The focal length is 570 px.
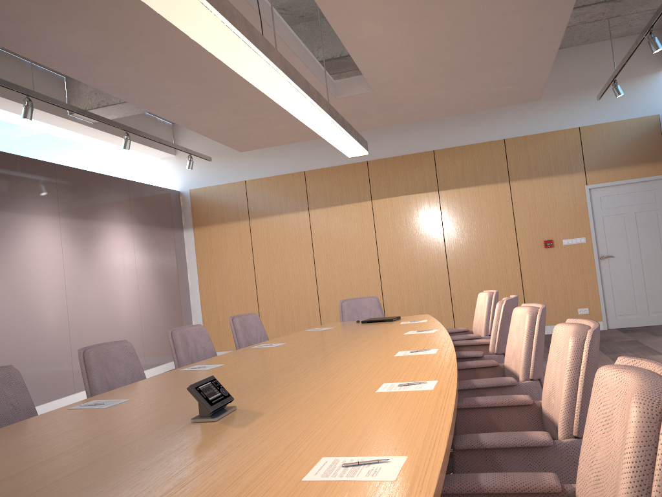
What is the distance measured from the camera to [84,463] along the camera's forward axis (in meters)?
1.75

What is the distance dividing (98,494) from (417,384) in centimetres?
131

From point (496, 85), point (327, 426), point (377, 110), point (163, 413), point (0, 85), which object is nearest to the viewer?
point (327, 426)

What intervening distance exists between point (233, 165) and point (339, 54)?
3.87 metres

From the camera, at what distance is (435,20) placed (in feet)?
14.5

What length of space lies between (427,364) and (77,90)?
671cm

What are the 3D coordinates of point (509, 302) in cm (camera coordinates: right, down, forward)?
(120, 36, 385)

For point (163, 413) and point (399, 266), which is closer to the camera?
point (163, 413)

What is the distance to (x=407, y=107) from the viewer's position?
6710mm

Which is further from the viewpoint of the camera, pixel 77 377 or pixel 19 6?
pixel 77 377

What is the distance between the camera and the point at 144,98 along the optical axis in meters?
5.44

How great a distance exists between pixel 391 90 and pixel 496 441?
4682 mm

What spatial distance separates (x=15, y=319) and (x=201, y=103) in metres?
3.21

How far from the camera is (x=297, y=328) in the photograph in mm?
9671

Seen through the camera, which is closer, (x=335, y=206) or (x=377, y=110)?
(x=377, y=110)

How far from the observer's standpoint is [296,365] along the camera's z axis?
3241 millimetres

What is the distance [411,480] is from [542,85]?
6062 millimetres

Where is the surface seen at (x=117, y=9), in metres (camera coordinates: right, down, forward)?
(-1.38, -1.55, 3.71)

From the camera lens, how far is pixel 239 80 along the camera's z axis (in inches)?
206

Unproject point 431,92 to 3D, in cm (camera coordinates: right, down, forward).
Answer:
(109, -170, 623)

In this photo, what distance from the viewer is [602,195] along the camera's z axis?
8539 millimetres

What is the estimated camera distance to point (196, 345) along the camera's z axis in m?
4.72

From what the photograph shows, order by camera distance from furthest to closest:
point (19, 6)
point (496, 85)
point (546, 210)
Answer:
point (546, 210) → point (496, 85) → point (19, 6)
